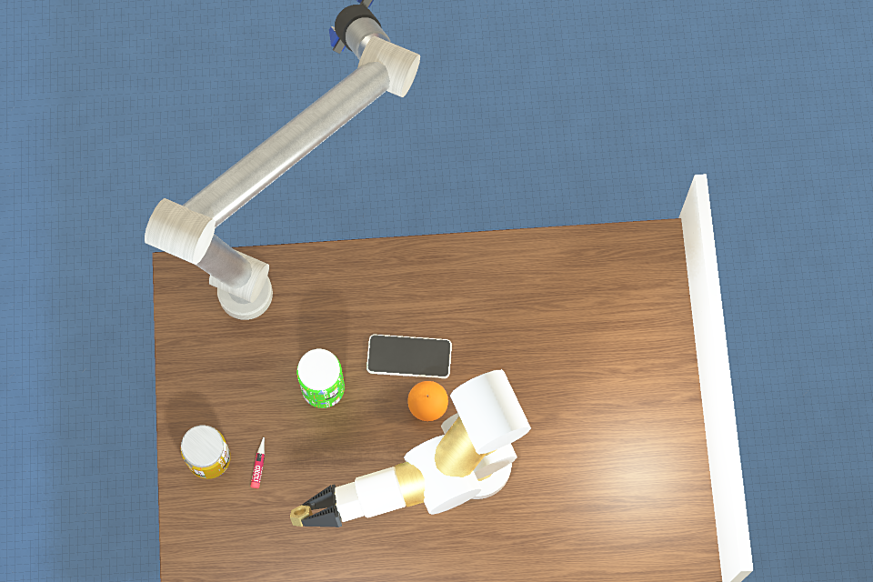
**Question:** Estimate depth: the jar at 320,378.
**Answer:** 318cm

**Question:** How far off is the phone at 409,356 from whoever took this picture?
**Answer:** 332cm

**Question:** Who is nearer to the camera, pixel 427,490 or pixel 50,18?
**Answer:** pixel 427,490

**Question:** What's the range from the camera to pixel 325,511?
**Answer:** 298cm

